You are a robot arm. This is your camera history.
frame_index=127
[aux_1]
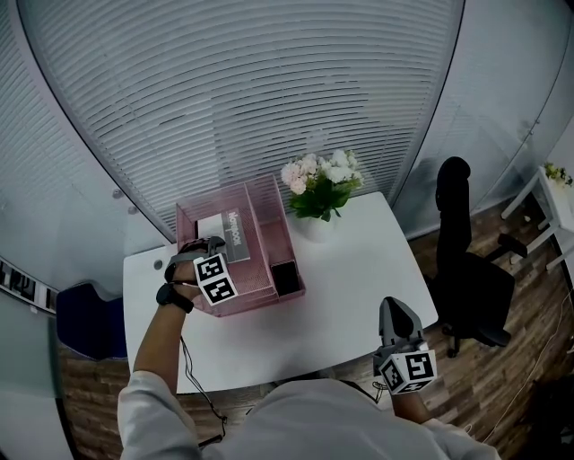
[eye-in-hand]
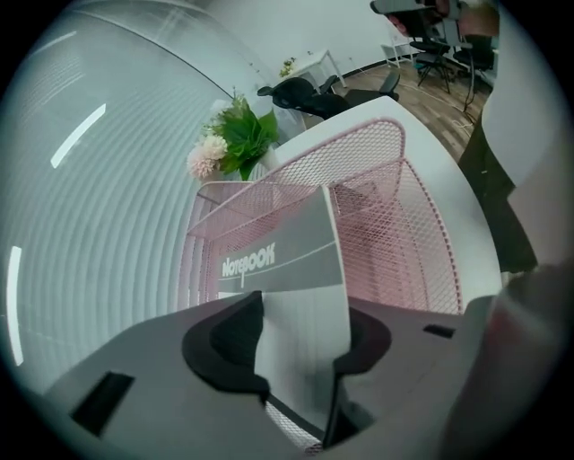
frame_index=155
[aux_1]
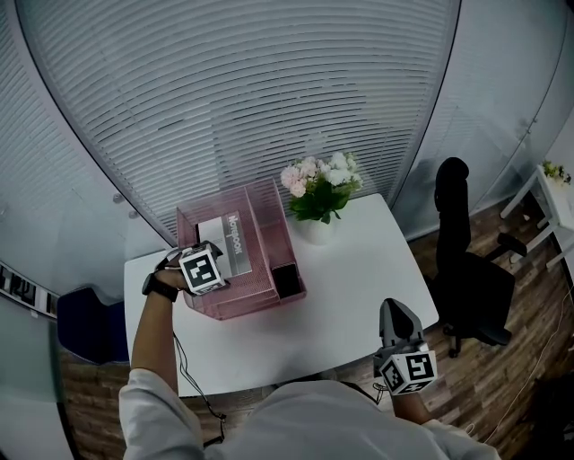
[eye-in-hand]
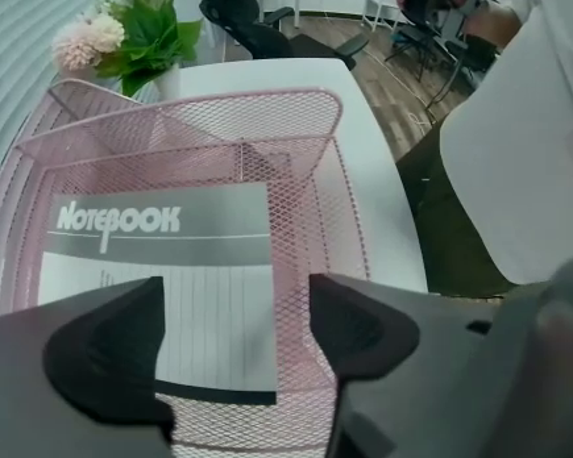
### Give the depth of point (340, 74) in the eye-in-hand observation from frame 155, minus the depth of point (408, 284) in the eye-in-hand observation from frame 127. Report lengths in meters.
0.316m

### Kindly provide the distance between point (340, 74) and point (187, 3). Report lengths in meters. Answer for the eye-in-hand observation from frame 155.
0.995m

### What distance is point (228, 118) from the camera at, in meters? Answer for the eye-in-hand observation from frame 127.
0.236m

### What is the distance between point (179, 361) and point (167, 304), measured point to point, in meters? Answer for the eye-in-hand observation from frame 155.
0.038m

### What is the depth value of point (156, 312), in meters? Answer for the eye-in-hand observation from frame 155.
0.072m

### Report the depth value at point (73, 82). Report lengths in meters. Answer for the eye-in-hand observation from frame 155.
0.100m

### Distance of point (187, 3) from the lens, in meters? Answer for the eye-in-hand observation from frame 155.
0.550m

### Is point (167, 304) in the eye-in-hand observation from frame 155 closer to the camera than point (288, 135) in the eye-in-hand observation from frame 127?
yes

